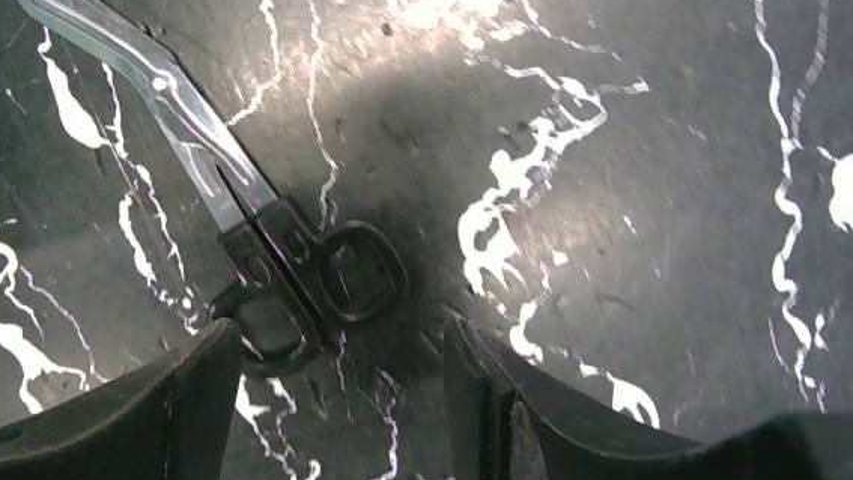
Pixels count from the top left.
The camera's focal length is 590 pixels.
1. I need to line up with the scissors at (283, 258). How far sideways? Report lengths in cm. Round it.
Left 2 cm.
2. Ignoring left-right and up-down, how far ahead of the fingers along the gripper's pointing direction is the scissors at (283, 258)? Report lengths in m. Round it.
0.03 m.
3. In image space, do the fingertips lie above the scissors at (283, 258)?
No.
